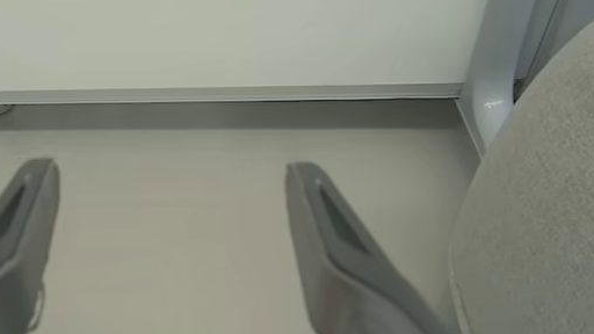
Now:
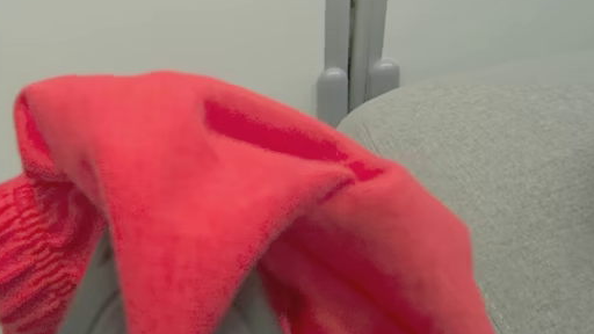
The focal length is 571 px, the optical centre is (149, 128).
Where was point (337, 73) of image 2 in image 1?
out of view
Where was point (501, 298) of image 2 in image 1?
out of view
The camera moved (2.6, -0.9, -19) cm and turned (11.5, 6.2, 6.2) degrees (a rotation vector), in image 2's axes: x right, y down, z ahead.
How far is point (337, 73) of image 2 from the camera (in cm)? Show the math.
Same point in image 1: out of view, so can't triangulate
Depth ≈ 73.3 cm
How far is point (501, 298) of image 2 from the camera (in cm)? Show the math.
Same point in image 1: out of view, so can't triangulate
Depth ≈ 28.8 cm
